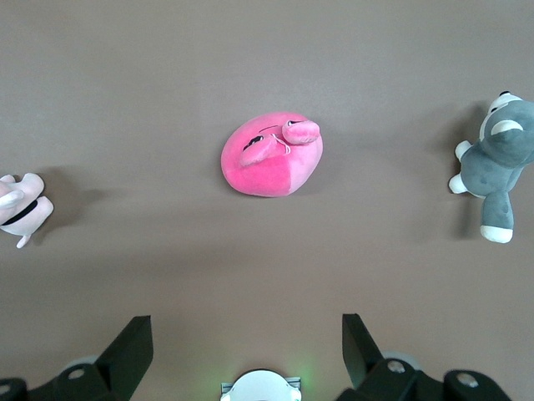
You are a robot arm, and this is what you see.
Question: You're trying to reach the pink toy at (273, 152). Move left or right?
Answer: right

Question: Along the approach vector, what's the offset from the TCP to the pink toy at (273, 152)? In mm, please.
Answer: 368 mm

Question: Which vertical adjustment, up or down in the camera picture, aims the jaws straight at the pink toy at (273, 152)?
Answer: up

